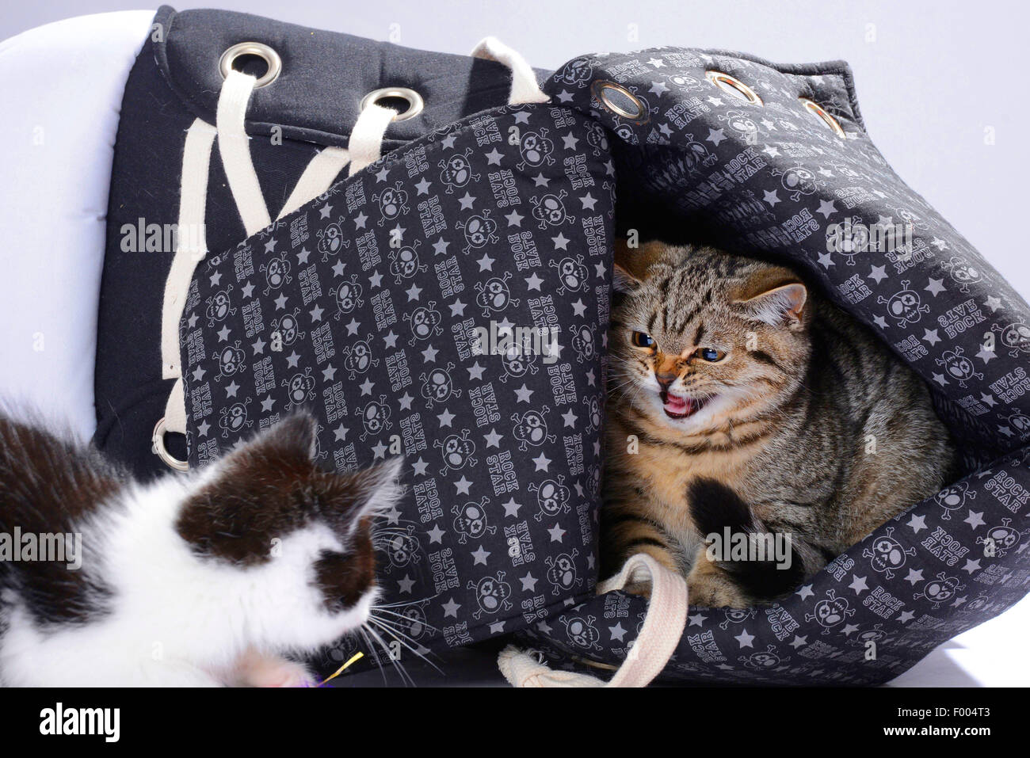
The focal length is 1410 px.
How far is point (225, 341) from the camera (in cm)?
64.0
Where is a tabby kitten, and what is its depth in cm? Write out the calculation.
Location: (752, 421)
Edge pixels: (616, 285), (864, 535)
Size in the image = √((864 − 616)² + (535 − 285)²) = 352 px
Physical size ≈ 15.8 cm
Distance = focal length × physical size / size in the image = 1410 × 15.8 / 352 = 63.3 cm
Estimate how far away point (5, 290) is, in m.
0.72
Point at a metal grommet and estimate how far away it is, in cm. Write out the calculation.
Location: (257, 51)
Edge pixels: (222, 55), (281, 66)
Size in the image = √((281 − 222)² + (66 − 55)²) = 60 px
Physical size ≈ 3.1 cm
Distance = focal length × physical size / size in the image = 1410 × 3.1 / 60 = 72.8 cm
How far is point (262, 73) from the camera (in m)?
0.72
